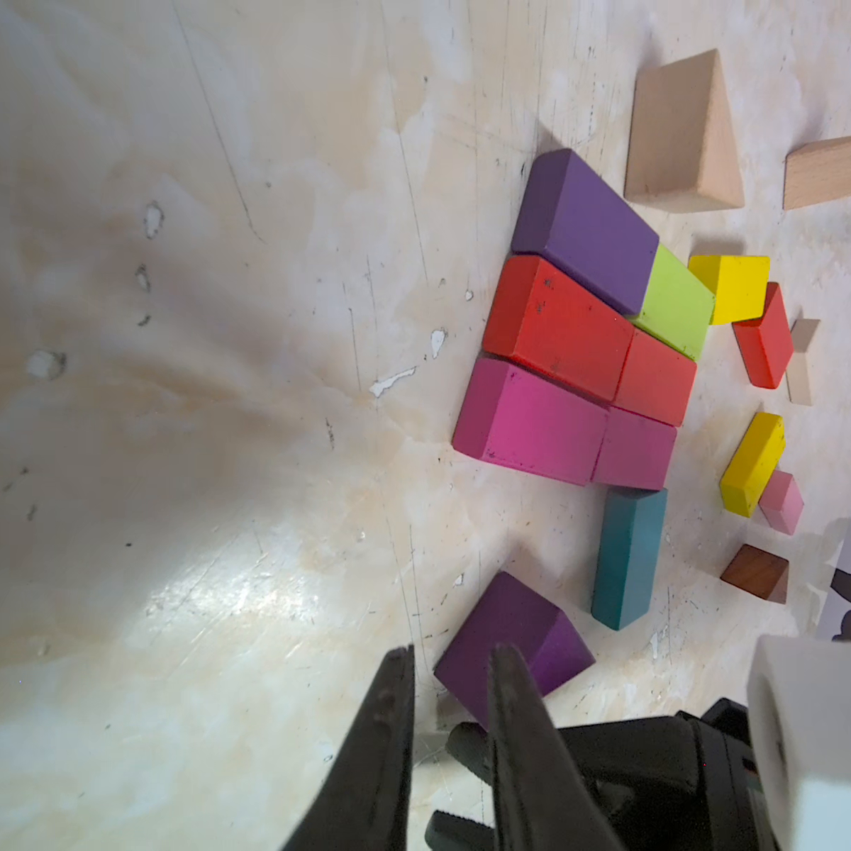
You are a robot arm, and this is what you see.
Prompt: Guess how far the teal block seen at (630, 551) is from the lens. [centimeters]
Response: About 21.3 centimeters from the camera.

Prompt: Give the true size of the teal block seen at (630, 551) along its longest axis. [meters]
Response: Looks like 0.063 meters.

